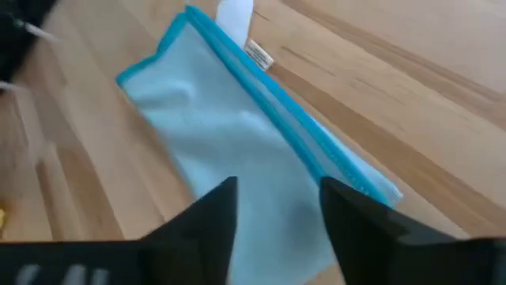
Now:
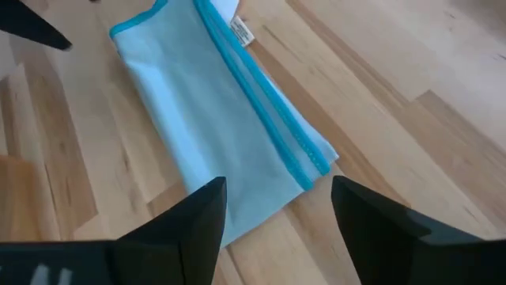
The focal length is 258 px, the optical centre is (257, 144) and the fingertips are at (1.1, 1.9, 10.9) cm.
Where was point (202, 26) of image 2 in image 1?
[214, 56]
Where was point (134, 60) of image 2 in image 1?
[148, 107]
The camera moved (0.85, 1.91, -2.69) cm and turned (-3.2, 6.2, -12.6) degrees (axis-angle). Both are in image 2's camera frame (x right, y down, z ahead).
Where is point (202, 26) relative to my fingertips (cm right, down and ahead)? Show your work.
In image 1: (214, 56)
Lens distortion: small
Without the rotation = (214, 56) rotated by (3.2, -6.2, 12.6) degrees = (207, 27)
Disparity in x = 207 - 202 = 5 px, too small to triangulate
Depth ~ 21.4 cm
Right of the camera ~ -4.7 cm
Down from the camera ~ -9.9 cm
From the fingertips = (right, down, depth) - fingertips = (-4.7, -9.9, 21.4) - (1.1, 1.9, 10.9) = (-5.8, -11.8, 10.5) cm
Between the fingers? no
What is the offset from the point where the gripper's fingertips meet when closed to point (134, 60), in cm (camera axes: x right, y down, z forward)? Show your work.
In image 1: (148, 107)
Lens distortion: small
Without the rotation = (148, 107) rotated by (3.2, -6.2, 12.6) degrees = (125, 62)
Disparity in x = 125 - 134 = -9 px, too small to triangulate
Depth ~ 22.0 cm
Right of the camera ~ -10.7 cm
Down from the camera ~ -7.2 cm
From the fingertips = (right, down, depth) - fingertips = (-10.7, -7.2, 22.0) - (1.1, 1.9, 10.9) = (-11.8, -9.1, 11.1) cm
Between the fingers? no
